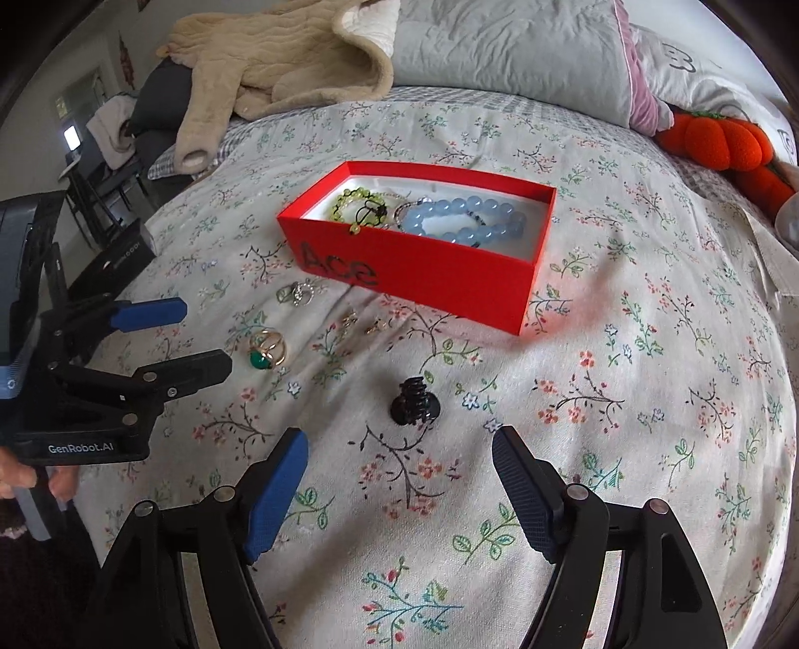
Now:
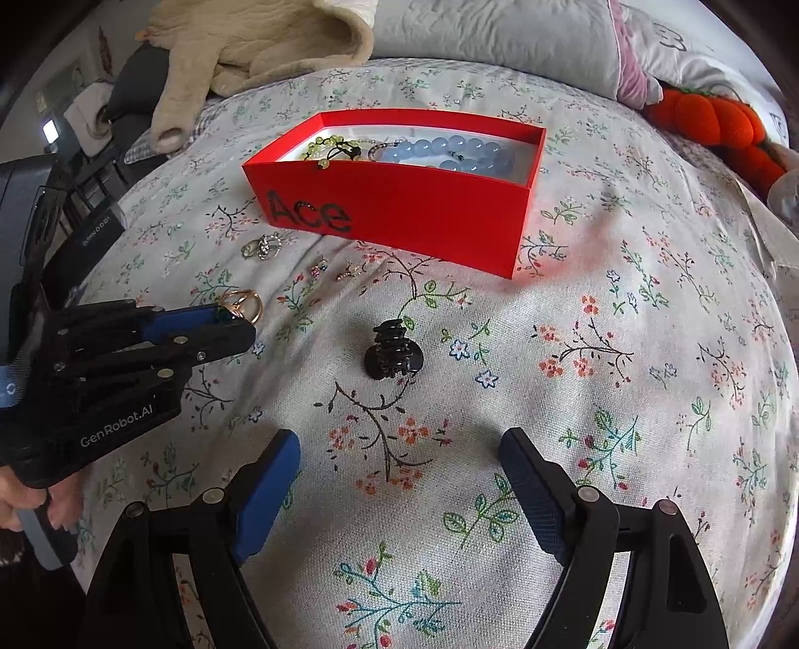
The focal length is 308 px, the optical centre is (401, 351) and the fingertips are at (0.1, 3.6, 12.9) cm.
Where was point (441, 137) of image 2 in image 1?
[460, 197]
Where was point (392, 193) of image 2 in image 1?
[416, 260]
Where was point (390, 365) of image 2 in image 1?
[412, 413]
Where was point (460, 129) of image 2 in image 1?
[478, 186]
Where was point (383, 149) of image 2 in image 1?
[407, 209]
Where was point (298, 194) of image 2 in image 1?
[329, 250]
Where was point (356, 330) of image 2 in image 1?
[384, 383]
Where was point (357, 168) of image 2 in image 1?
[385, 237]
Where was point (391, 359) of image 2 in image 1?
[413, 409]
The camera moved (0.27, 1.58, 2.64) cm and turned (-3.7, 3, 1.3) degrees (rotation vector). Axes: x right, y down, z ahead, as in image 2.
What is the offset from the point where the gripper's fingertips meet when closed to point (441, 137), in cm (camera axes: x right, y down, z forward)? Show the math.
Match in image 1: (460, 197)
Lens distortion: too large to triangulate
Depth ≈ 16.9 cm
Right of the camera ≈ 2.7 cm
Down from the camera ≈ -14.4 cm
From the fingertips = (right, down, depth) − fingertips = (2.7, -14.4, 16.9) − (0.1, 3.6, 12.9) = (2.6, -18.0, 4.0) cm
Would the fingertips close on that exact spot? no
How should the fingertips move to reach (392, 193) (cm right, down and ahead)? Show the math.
Match in image 1: (416, 260)
Lens distortion: too large to triangulate
Depth ≈ 13.8 cm
Right of the camera ≈ -0.4 cm
Down from the camera ≈ -7.8 cm
From the fingertips = (right, down, depth) − fingertips = (-0.4, -7.8, 13.8) − (0.1, 3.6, 12.9) = (-0.5, -11.4, 0.9) cm
Would the fingertips close on that exact spot? no
